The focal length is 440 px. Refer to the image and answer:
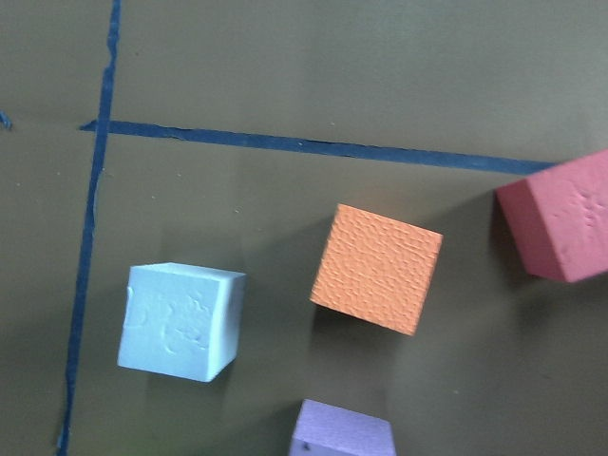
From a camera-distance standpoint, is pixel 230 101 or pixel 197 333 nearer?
pixel 197 333

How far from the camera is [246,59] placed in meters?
0.323

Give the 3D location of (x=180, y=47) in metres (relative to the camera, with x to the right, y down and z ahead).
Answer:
(-0.094, -0.134, 0.330)

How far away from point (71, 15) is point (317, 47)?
196mm

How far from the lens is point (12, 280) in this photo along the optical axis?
34.3 cm

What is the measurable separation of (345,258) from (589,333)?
17.8 centimetres

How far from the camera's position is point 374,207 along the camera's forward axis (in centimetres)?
31.0

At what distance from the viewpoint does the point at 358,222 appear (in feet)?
0.827

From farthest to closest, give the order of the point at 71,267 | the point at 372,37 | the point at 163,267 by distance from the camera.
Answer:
the point at 71,267, the point at 372,37, the point at 163,267

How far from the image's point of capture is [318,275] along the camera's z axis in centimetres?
25.3

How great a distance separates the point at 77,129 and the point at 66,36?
0.244 ft

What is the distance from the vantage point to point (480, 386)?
0.298 metres

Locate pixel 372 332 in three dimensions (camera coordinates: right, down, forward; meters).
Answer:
(0.047, 0.074, 0.308)

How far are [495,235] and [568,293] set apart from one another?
0.060 meters

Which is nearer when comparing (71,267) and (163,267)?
(163,267)

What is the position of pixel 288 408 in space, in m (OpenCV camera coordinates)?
(-0.012, 0.130, 0.314)

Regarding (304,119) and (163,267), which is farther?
(304,119)

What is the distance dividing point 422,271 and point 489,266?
79mm

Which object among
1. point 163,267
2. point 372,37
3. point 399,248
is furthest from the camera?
point 372,37

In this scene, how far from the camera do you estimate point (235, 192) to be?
1.060 ft

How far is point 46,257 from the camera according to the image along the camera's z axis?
34.0cm

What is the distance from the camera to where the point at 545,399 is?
293 mm

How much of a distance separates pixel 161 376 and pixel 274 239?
0.133 metres
